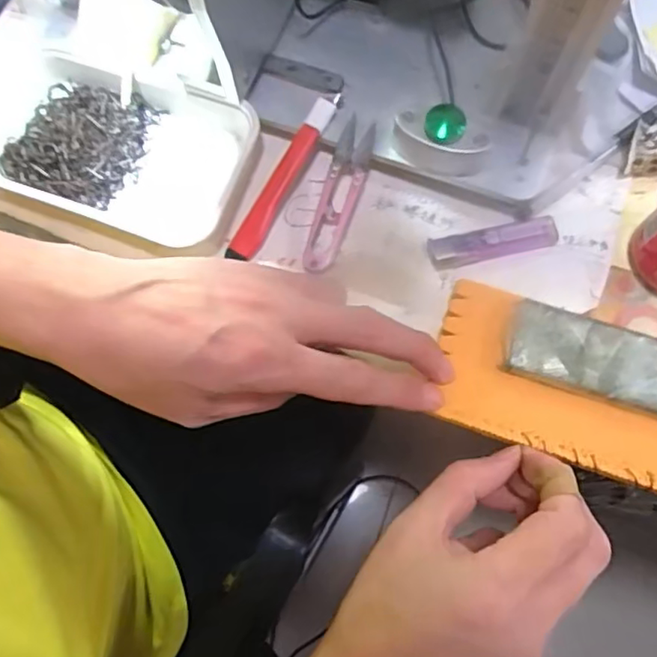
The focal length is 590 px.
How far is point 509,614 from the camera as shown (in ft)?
0.855

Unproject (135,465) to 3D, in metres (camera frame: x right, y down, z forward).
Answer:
(-0.164, 0.117, 0.504)

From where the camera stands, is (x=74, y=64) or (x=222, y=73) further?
(x=74, y=64)

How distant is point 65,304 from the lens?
28.0cm

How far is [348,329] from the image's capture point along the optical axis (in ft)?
0.956

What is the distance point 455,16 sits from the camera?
40.6 centimetres

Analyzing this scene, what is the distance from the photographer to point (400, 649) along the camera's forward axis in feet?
0.920

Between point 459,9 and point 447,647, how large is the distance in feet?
1.292

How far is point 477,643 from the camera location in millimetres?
266

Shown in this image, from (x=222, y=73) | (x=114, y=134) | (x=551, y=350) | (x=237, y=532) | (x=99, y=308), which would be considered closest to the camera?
(x=99, y=308)

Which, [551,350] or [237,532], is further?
[237,532]

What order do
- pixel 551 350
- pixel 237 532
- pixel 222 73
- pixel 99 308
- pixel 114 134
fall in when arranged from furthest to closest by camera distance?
pixel 237 532, pixel 114 134, pixel 222 73, pixel 551 350, pixel 99 308

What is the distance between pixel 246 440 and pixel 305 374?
264mm

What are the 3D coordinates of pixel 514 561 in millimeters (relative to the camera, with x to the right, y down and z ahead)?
(82, 103, 264)

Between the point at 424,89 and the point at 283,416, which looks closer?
the point at 424,89

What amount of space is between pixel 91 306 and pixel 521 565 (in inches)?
9.04

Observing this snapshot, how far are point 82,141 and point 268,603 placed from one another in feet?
1.127

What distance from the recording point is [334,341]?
294 millimetres

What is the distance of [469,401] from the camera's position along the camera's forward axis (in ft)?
1.053

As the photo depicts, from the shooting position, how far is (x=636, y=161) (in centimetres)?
37.3

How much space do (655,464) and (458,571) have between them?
0.404 feet

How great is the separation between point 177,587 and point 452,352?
1.106 ft

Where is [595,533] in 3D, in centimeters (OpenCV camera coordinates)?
(12.4, 9.5, 27.7)
